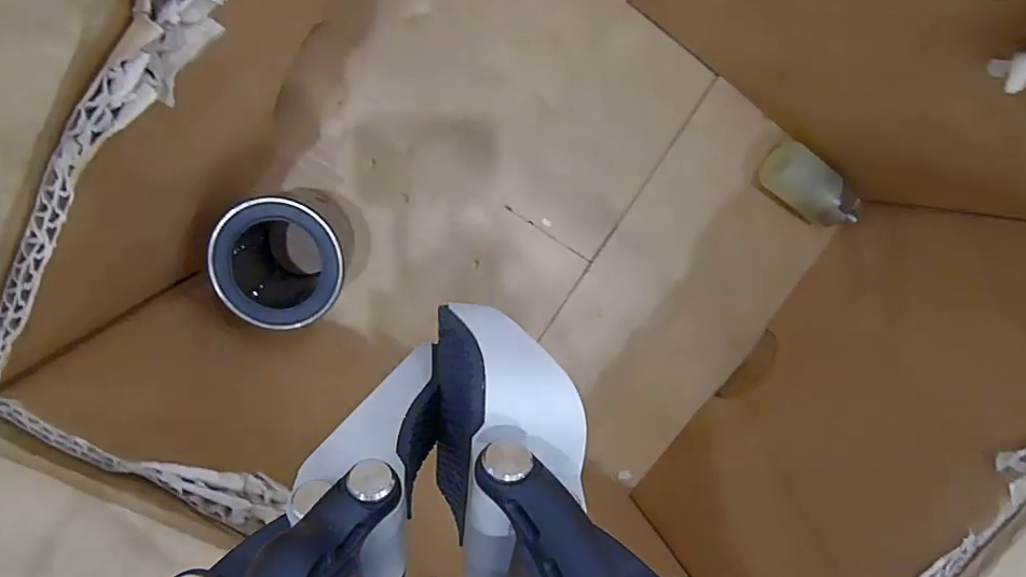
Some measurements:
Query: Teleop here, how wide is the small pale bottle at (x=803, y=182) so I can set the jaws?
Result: 28 mm
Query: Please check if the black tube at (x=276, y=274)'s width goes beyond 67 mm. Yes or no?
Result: no
